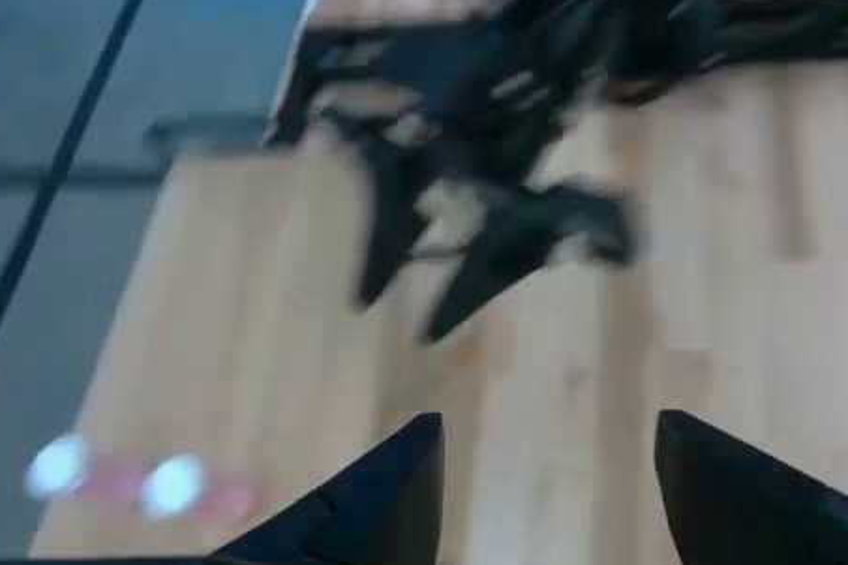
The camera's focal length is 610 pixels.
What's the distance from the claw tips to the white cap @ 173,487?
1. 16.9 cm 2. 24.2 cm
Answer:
2
